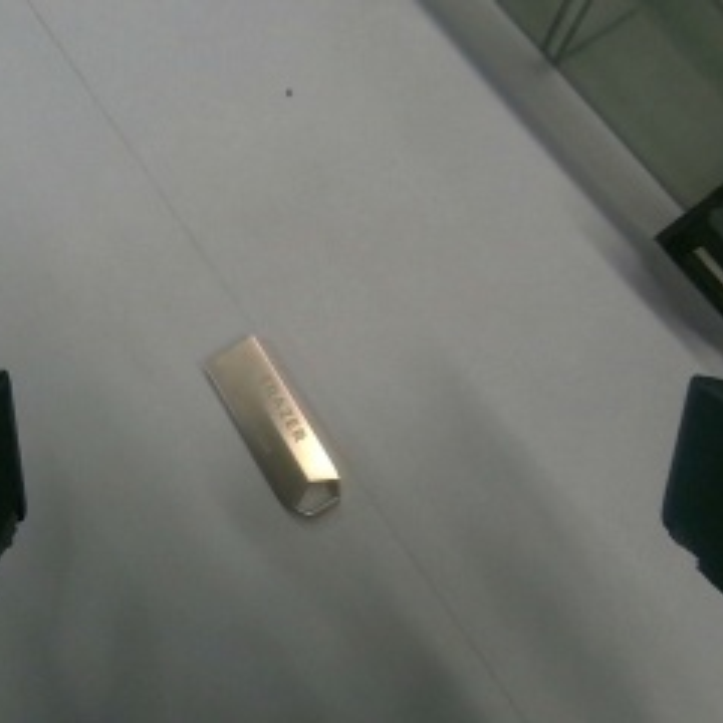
how long is the small metal strip actually, not in the image
Use a full sentence. The estimated length of the small metal strip is 1.5 in.
Determine whether the small metal strip is narrower than 1.3 in. Yes
depth of the small metal strip
Use a full sentence. The distance from the camera to the small metal strip is 5.3 in.
